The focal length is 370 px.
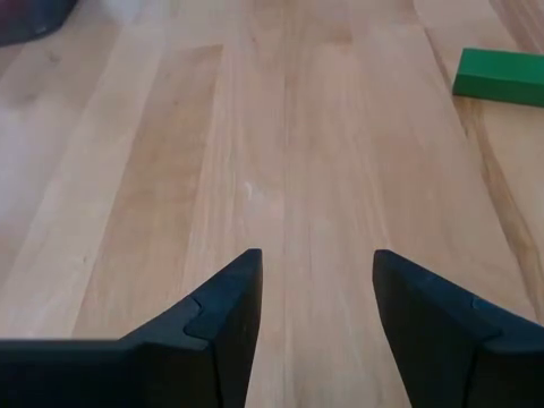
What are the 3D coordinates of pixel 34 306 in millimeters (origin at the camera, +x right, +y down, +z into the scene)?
(-111, 48, 172)

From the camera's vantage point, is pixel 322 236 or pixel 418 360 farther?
pixel 322 236

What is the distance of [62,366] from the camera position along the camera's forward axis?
0.035 m

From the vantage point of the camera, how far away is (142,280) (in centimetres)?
17.0

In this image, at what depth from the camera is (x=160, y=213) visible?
19.1cm

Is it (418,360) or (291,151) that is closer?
(418,360)

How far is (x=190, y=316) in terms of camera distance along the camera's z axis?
6.7 centimetres

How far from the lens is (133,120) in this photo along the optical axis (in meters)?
0.241

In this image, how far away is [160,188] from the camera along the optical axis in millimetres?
201

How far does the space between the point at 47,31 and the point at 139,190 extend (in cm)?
23.9

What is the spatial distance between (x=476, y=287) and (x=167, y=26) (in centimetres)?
29.7

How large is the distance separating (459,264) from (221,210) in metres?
0.111

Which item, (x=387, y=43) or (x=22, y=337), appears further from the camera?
(x=387, y=43)

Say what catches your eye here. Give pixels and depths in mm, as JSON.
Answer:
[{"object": "tabletop", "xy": [291, 135], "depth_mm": 207}]

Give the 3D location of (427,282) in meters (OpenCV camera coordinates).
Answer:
(0.035, 0.017, 0.080)

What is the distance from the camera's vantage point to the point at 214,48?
0.274 meters

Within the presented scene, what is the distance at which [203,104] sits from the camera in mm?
237

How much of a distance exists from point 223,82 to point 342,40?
0.087 m
